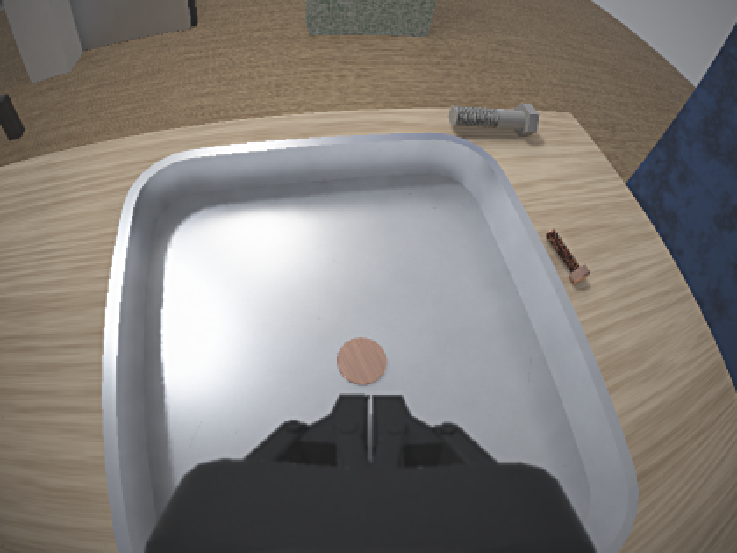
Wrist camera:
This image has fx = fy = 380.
Operator: depth from camera for the coin at (362, 360)
Robot: The depth is 17.2 cm.
Operator: Identify the one closer to the camera: the bolt at (567, 258) or the point at (462, 355).
Robot: It looks like the point at (462, 355) is nearer.
Operator: between the point at (293, 92) and the tray at (325, 272) which is further from camera
Robot: I'd go with the point at (293, 92).
Operator: What's the distance to the point at (602, 399) from the camera position?
Robot: Looks like 14.5 cm.
Operator: Is the point at (64, 262) more than 10 cm from where the picture was taken? Reply YES or NO.
Robot: YES
Operator: Report the depth value at the point at (462, 309).
Robot: The point at (462, 309) sits about 19.3 cm away.
Operator: Quick one: the point at (106, 13) nearer the lens than the point at (543, 155)? Reply YES or NO.
Robot: NO
